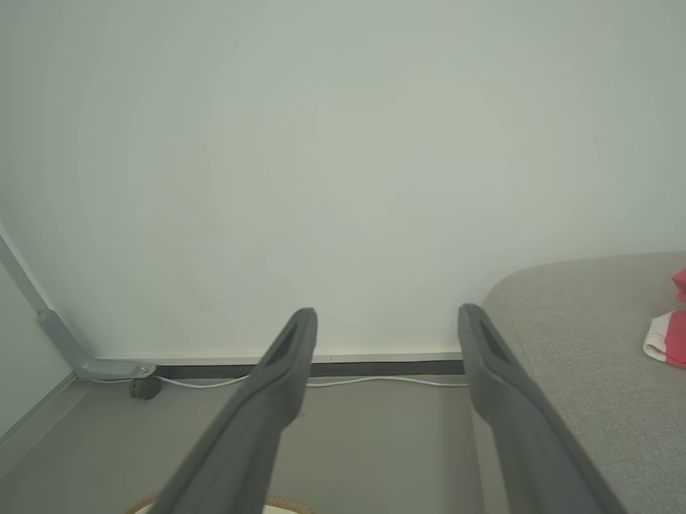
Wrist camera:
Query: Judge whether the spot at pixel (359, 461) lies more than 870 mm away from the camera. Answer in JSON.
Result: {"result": false}
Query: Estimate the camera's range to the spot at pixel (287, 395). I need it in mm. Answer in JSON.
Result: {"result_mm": 80}
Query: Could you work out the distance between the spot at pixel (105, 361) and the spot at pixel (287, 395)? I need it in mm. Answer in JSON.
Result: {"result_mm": 1053}
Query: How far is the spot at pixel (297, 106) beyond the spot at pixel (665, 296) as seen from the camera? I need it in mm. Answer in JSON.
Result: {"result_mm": 259}
